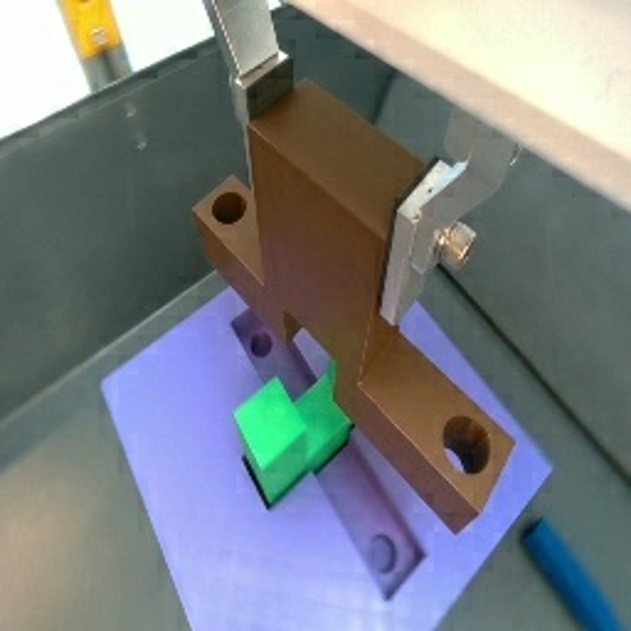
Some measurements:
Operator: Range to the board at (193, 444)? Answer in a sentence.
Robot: The camera is separated from the board at (193, 444) by 10.2 inches.
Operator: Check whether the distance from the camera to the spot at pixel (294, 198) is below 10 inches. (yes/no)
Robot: yes
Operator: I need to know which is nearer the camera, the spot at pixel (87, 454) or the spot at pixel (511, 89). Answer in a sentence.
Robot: Looking at the spot at pixel (87, 454) and the spot at pixel (511, 89), the camera sits closer to the spot at pixel (511, 89).
